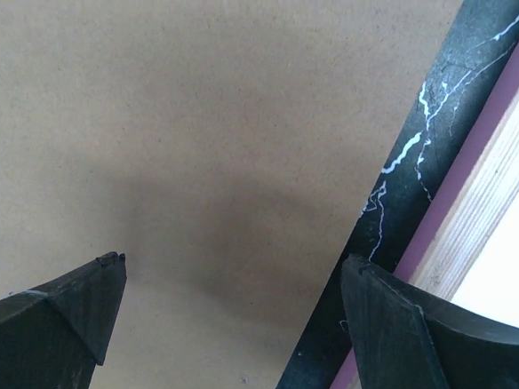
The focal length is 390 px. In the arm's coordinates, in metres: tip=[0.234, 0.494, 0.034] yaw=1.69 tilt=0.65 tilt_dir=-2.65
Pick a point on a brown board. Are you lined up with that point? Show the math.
Brown board: pixel (167, 132)
Spot straight below the gripper: (236, 254)
Gap right in the image ~ -0.026 m
Gap up in the image ~ 0.048 m
Image right, in the arm's axes = (cos(yaw), sin(yaw)) = (cos(1.69), sin(1.69)) = (-0.119, 0.993)
Image up, in the arm's axes = (-sin(yaw), cos(yaw)) = (-0.993, -0.119)
Move = gap right * image right + gap up * image up = -0.026 * (-0.119, 0.993) + 0.048 * (-0.993, -0.119) = (-0.045, -0.032) m
Target = tip + move = (0.234, 0.494) + (-0.045, -0.032) = (0.189, 0.462) m
Distance to move = sqrt((-0.045)**2 + (-0.032)**2) = 0.055 m
Lined up (within 0.02 m)? 0.055 >= 0.02, so no
